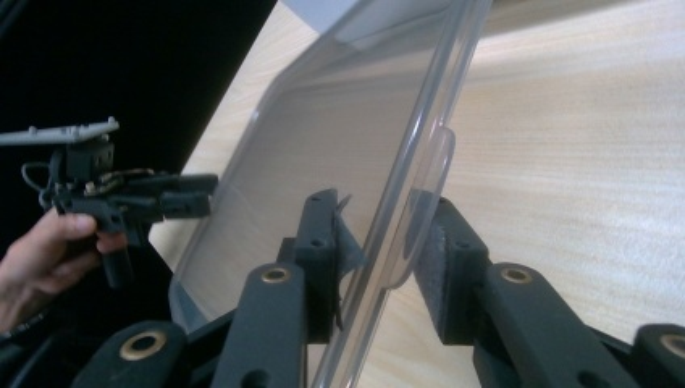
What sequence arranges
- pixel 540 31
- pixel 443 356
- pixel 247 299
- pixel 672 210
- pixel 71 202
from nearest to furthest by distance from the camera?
pixel 247 299, pixel 672 210, pixel 443 356, pixel 540 31, pixel 71 202

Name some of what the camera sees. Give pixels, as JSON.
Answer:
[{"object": "lid", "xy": [323, 122]}]

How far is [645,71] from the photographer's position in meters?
0.128

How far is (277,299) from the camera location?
64mm

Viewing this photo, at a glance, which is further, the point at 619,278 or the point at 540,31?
the point at 540,31

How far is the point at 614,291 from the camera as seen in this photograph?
0.105m

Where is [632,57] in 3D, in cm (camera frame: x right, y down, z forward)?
(11.1, -5.2, 13.3)

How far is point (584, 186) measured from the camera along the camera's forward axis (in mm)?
124

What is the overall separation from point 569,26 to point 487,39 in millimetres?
42

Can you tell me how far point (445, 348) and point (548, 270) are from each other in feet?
0.154

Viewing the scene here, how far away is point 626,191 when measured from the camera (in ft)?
0.377

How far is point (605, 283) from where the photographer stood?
0.108 metres

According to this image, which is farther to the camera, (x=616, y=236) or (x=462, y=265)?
(x=616, y=236)

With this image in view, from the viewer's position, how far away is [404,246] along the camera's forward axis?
90 mm

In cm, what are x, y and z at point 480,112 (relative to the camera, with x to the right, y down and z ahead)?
(6.8, -4.0, 17.2)

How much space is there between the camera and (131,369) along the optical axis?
0.168ft

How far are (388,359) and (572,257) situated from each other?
0.080 m

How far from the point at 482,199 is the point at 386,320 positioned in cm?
6.7
